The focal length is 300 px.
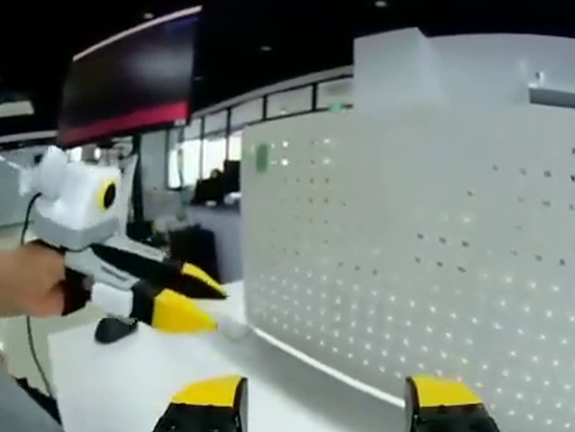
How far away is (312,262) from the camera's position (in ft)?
1.329

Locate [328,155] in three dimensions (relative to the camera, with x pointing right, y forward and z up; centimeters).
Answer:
(5.0, 36.9, 7.7)

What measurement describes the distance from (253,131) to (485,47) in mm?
2758

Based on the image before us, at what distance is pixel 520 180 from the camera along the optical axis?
0.679 feet

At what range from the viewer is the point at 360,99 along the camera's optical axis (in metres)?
2.767

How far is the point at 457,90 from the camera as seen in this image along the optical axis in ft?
7.337

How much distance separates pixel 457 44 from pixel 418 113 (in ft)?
9.239

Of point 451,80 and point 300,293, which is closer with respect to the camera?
point 300,293

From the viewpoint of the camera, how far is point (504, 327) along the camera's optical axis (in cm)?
22.2

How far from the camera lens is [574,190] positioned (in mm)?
168

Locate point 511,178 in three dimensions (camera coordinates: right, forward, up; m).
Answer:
(0.200, 0.214, 0.039)

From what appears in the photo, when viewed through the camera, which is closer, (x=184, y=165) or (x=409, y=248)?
(x=409, y=248)

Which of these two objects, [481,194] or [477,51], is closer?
[481,194]

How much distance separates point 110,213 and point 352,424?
350mm

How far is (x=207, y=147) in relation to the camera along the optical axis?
5244 millimetres

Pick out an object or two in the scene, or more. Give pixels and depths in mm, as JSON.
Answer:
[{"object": "plate", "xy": [504, 272], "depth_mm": 223}]

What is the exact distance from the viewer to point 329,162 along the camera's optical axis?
36.8cm

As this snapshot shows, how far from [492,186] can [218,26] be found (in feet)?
11.218
